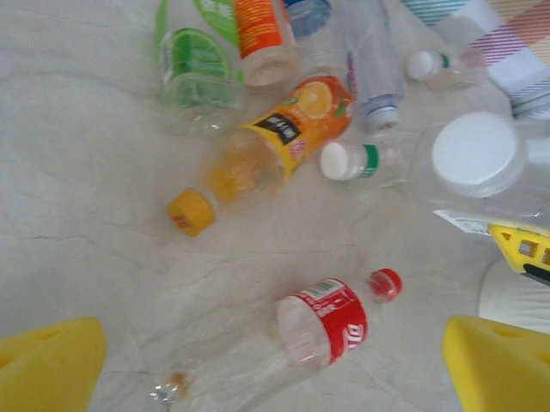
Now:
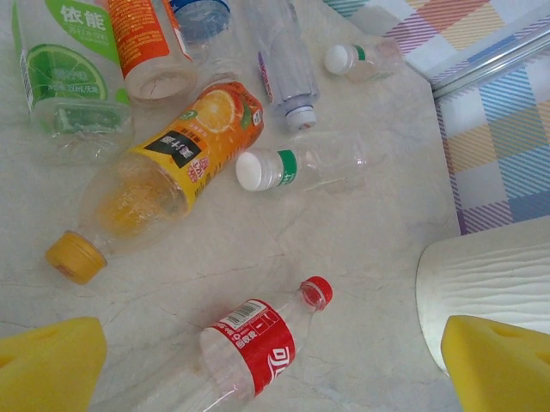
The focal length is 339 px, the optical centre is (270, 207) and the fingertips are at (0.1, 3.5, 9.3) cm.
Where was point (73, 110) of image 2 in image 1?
[203, 84]
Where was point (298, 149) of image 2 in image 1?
[380, 146]
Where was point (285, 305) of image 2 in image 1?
[359, 289]
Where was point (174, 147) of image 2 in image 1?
[279, 127]
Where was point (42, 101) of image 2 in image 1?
[180, 75]
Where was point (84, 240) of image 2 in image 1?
[202, 197]
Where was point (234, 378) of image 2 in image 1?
[308, 346]
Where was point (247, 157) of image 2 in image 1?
[334, 147]
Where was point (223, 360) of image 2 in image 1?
[299, 328]
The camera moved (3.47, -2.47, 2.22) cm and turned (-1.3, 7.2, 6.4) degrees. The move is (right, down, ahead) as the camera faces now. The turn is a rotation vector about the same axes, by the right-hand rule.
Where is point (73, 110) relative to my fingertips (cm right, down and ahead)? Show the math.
Match in image 1: (203, 84)
Lens distortion: small
Without the rotation = (203, 84) rotated by (1.3, -7.2, -6.4) degrees = (142, 82)
Disparity in x = 142 - 73 = 69 px
Pixels from centre = 142 - 270 = -128 px
Depth = (focal length × move right - pixels from centre × move ahead) / disparity = (339 × 3.47 - (-128) × 2.22) / 69 = (1176.33 - (-284.16)) / 69 = 1460.49 / 69 = 21.2 cm
Right of the camera ≈ -12.4 cm
Down from the camera ≈ -6.2 cm
Offset = (right, down, depth) - fingertips = (-12.4, -6.2, 21.2) - (0.1, 3.5, 9.3) = (-12.5, -9.7, 11.9) cm
Is that point where the fingertips would close? no
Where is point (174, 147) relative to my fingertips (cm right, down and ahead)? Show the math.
Match in image 1: (279, 127)
Lens distortion: small
Without the rotation = (279, 127) rotated by (1.3, -7.2, -6.4) degrees = (227, 120)
Disparity in x = 227 - 174 = 53 px
Pixels from centre = 227 - 270 = -43 px
Depth = (focal length × move right - pixels from centre × move ahead) / disparity = (339 × 3.47 - (-43) × 2.22) / 53 = (1176.33 - (-95.46)) / 53 = 1271.79 / 53 = 24.0 cm
Right of the camera = (x - centre x) × depth / focal length = (174 - 270) × 24.0 / 339 = -6.8 cm
Down from the camera = (y - centre y) × depth / focal length = (147 - 207) × 24.0 / 339 = -4.2 cm
Offset = (right, down, depth) - fingertips = (-6.8, -4.2, 24.0) - (0.1, 3.5, 9.3) = (-6.9, -7.7, 14.7) cm
Is that point where the fingertips would close? no
